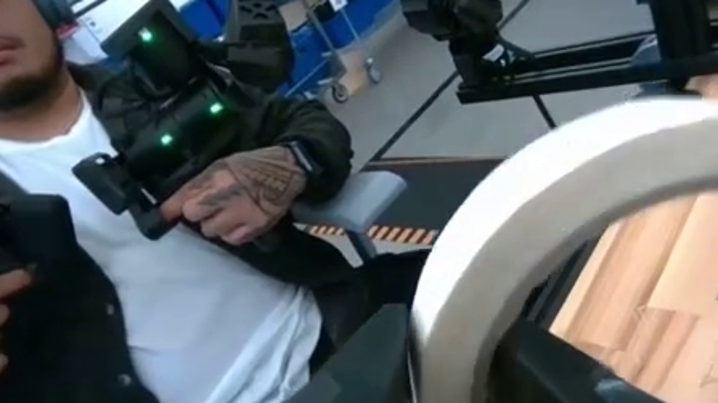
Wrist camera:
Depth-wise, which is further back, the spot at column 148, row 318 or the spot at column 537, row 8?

the spot at column 537, row 8

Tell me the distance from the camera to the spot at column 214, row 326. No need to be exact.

631 mm

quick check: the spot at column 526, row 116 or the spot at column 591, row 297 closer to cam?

the spot at column 591, row 297

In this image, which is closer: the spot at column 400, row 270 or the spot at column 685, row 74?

the spot at column 685, row 74

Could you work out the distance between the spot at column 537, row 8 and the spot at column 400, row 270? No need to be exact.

3159 mm

